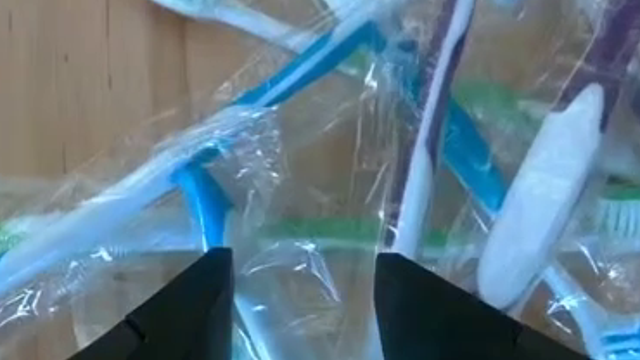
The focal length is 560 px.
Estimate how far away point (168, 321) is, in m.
0.075
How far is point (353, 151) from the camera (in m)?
0.141
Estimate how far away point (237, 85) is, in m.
0.145
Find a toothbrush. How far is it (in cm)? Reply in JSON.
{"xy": [552, 175], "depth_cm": 13.0}
